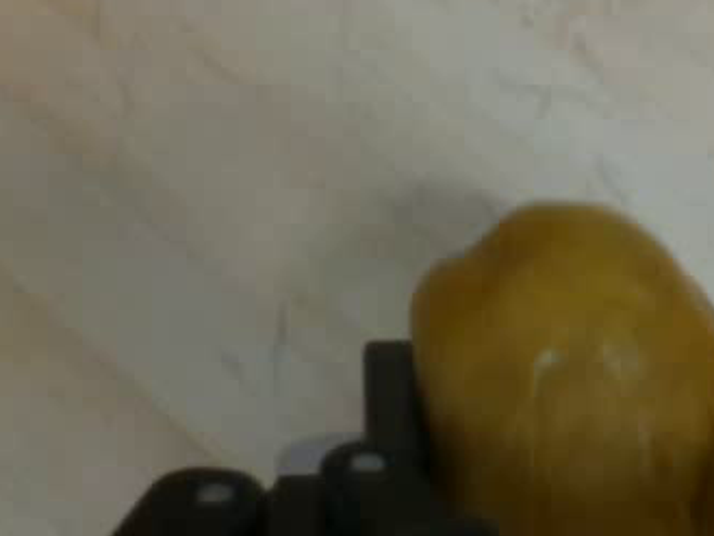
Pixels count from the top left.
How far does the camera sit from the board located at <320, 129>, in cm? 22.0 cm.
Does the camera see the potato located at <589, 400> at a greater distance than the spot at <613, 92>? no
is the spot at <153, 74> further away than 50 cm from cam no
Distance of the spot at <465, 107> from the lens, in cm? Maybe 22.0 cm.
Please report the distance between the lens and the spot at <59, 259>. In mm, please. Close to 215 mm.
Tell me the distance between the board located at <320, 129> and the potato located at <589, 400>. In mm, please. I'd say 82 mm.
